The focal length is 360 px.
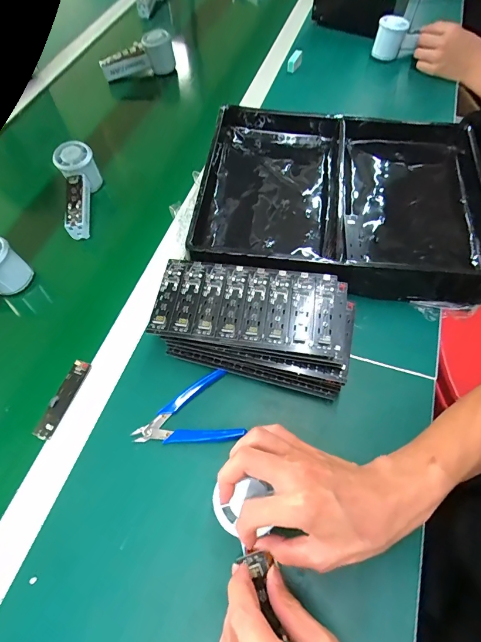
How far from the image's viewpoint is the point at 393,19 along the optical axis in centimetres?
71.7

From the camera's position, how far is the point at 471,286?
407 millimetres

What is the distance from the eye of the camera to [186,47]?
1268 mm

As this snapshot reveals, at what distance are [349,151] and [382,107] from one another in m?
0.430

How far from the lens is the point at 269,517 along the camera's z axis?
0.827 ft

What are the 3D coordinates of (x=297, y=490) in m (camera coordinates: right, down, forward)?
(0.041, 0.120, 0.253)

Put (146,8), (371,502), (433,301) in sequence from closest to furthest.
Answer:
1. (371,502)
2. (433,301)
3. (146,8)

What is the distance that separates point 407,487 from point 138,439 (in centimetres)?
26.0

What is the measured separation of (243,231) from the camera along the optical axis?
0.493 m

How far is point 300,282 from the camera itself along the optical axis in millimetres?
402

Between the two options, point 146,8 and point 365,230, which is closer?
point 365,230

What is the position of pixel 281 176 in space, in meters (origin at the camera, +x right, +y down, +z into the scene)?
(0.060, -0.213, 0.523)

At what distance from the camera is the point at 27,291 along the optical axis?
52.2 centimetres

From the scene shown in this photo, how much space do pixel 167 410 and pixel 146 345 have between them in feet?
0.260

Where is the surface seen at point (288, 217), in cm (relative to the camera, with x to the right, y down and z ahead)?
(6.6, -14.2, 48.7)

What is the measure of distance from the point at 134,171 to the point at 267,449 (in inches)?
30.96

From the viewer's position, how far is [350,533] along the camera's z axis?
0.248 meters

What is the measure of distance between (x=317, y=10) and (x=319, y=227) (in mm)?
725

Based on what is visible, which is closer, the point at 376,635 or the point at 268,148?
the point at 376,635

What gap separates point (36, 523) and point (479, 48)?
0.981 meters

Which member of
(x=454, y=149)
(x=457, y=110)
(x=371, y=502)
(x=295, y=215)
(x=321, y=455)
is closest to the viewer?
(x=371, y=502)

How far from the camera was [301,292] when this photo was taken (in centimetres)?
39.4

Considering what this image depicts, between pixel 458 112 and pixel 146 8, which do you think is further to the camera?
pixel 146 8
